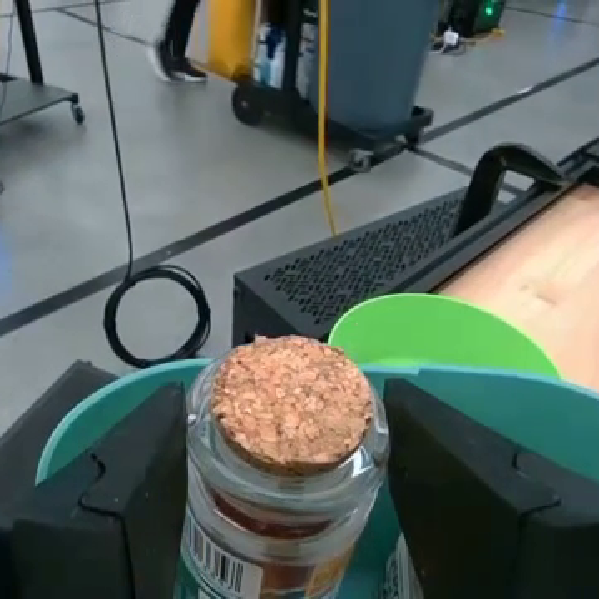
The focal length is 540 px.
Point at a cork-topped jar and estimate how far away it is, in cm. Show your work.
Pixel: (293, 408)
Edges: (190, 464), (383, 472)
Size in pixels = sqrt((383 - 190)^2 + (472 - 464)^2) = 193 px
Real size ≈ 3.4 cm
Distance = focal length * real size / size in pixels = 540 * 3.4 / 193 = 9.5 cm
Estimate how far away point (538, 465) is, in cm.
6.9
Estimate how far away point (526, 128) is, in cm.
284.4
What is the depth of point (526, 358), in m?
0.28
